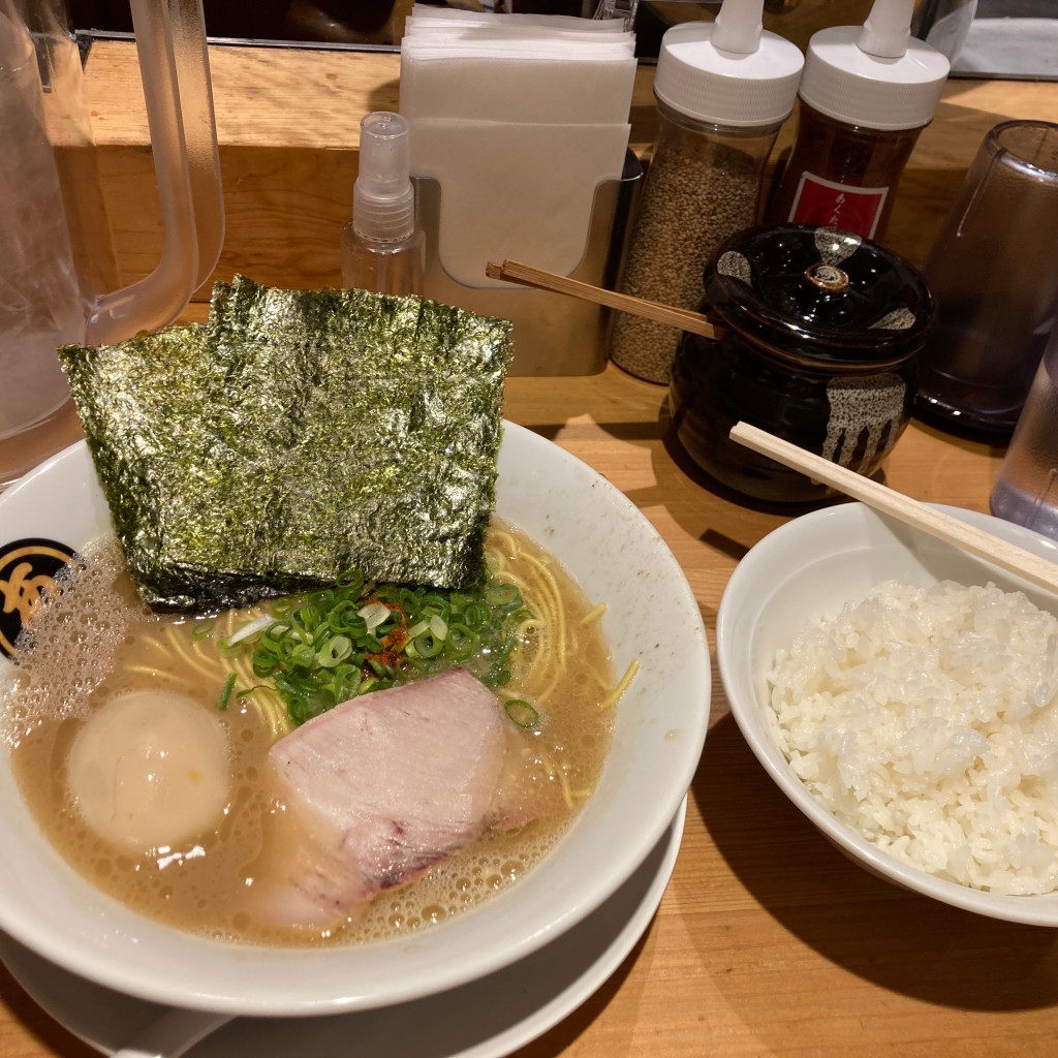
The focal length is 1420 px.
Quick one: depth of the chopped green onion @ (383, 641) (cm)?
49.7
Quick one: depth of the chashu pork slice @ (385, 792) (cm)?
45.2
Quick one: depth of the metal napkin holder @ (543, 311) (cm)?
61.8
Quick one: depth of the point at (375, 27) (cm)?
69.9
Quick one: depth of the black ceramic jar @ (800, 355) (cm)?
53.2
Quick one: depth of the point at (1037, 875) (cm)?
45.3
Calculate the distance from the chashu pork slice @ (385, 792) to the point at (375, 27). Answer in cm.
41.3
